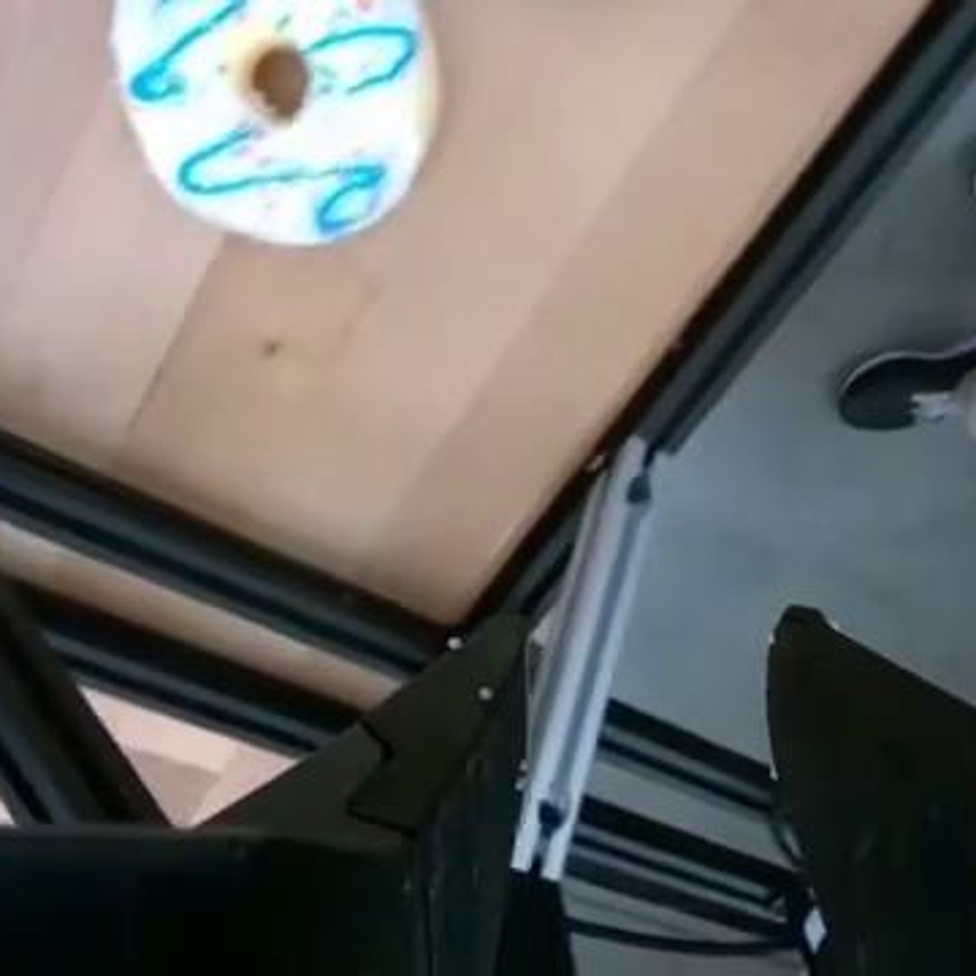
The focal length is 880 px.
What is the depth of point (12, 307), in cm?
26.8
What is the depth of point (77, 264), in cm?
26.4
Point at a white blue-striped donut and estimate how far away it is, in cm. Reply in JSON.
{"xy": [275, 101], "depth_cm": 22.8}
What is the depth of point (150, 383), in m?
0.286
